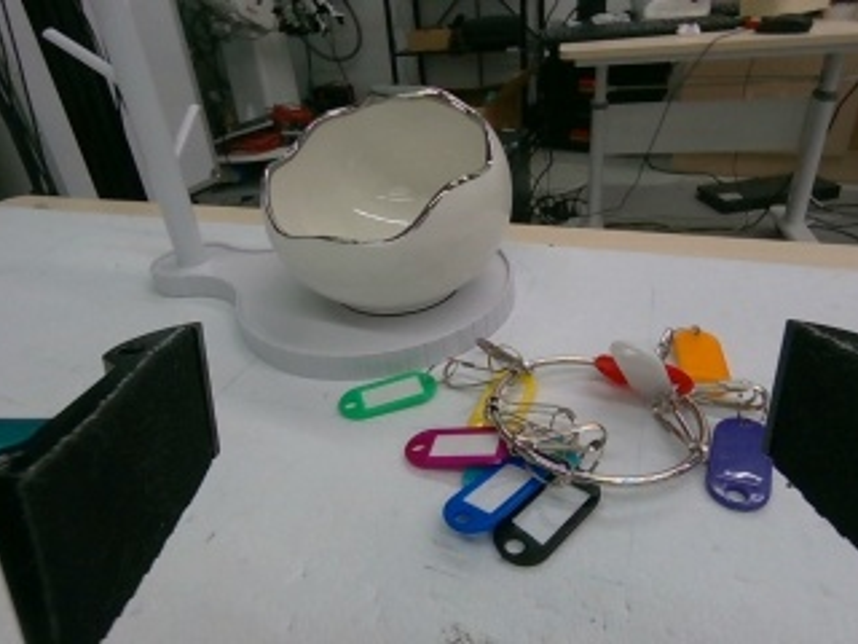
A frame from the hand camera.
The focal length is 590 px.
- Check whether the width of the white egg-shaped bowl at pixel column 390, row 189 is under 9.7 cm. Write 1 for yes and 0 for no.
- 0
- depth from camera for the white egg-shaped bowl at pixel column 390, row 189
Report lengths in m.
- approx. 0.362 m
